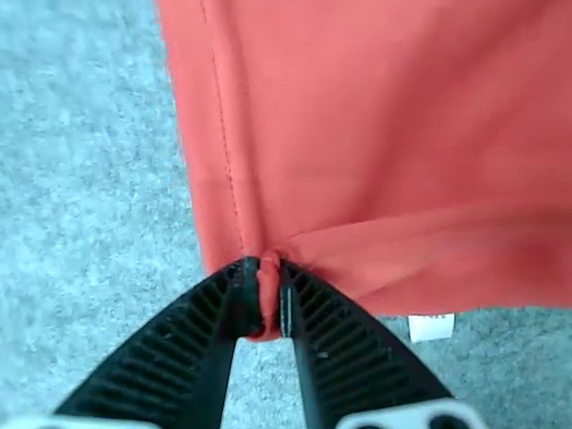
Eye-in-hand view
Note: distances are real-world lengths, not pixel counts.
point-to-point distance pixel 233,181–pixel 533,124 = 8.8cm
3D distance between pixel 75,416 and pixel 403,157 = 10.6cm
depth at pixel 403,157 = 14.6cm
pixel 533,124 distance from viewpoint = 14.1cm
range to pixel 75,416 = 8.0cm
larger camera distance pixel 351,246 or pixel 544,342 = pixel 544,342
